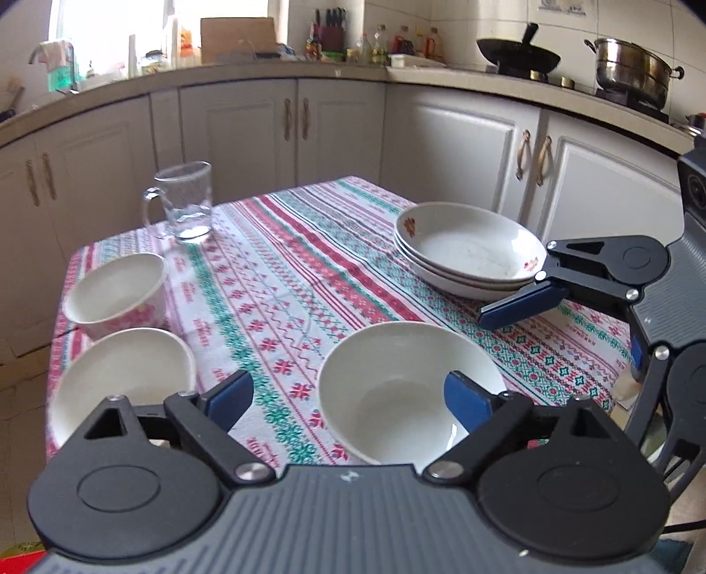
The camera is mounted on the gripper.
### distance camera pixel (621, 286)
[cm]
13.0

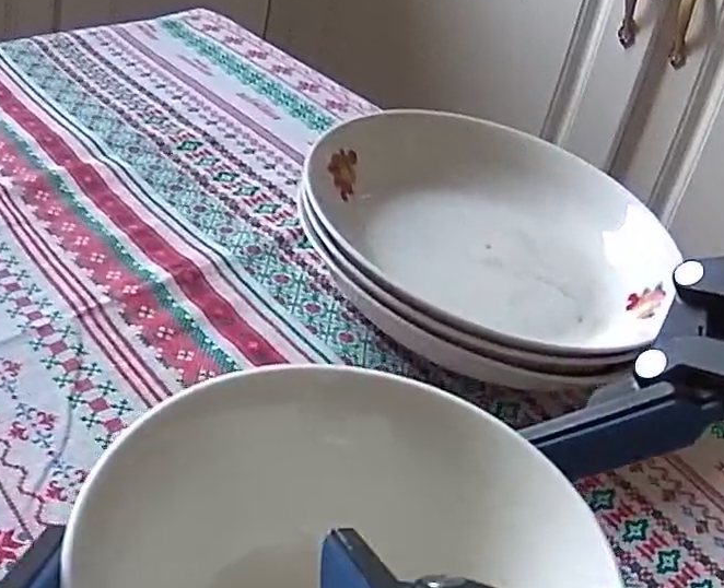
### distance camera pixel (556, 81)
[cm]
95.1

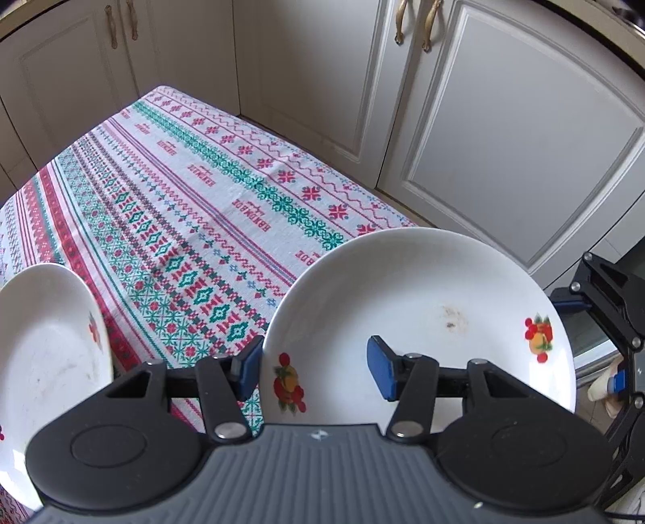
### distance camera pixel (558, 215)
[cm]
52.2

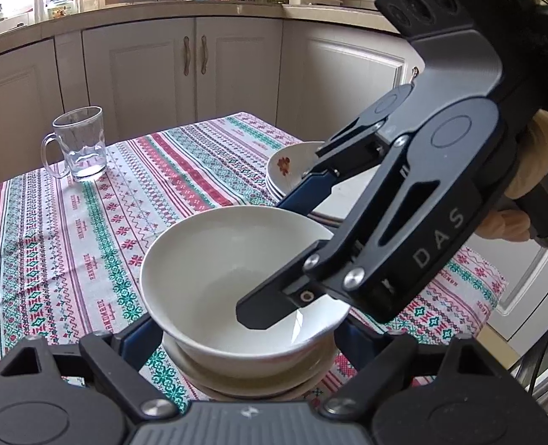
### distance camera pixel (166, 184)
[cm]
40.7

